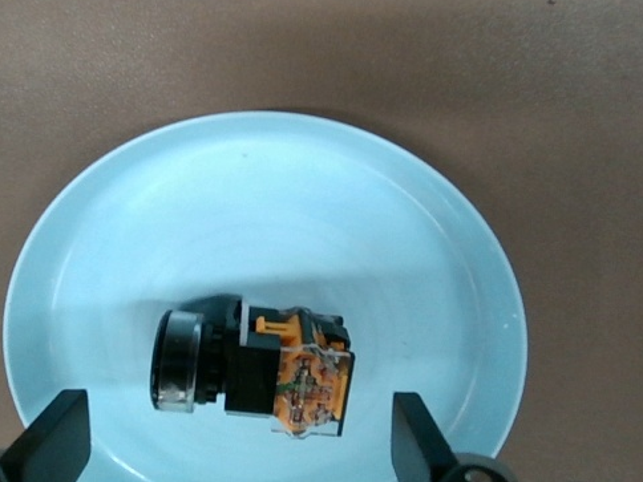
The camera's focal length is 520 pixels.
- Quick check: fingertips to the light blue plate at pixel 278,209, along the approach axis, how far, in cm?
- Approx. 1.9 cm.
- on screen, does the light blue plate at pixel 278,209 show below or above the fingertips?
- Above.
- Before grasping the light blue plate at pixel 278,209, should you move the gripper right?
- Yep.
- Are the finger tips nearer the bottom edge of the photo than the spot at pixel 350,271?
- Yep.
